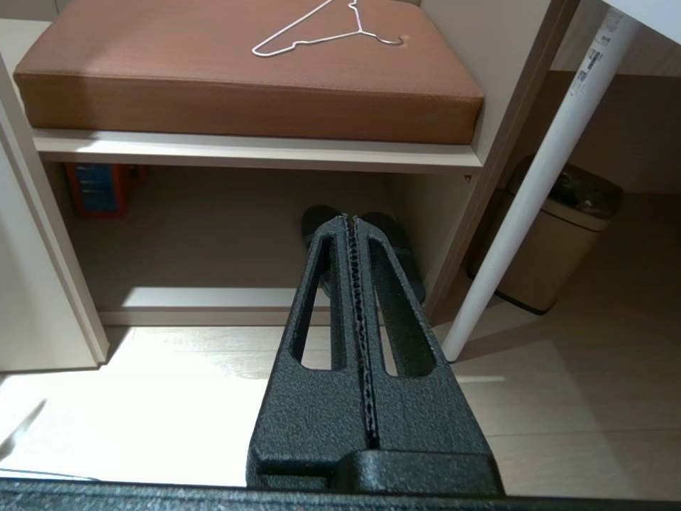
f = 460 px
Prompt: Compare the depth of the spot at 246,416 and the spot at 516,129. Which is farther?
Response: The spot at 246,416.

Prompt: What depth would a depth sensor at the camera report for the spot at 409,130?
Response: Approximately 29.2 in.

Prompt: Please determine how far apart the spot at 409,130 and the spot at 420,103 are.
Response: Approximately 1.8 in.

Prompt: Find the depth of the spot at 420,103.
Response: Approximately 28.1 in.

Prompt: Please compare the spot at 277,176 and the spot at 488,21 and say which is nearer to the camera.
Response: The spot at 488,21.

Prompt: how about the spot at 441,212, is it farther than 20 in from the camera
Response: Yep.

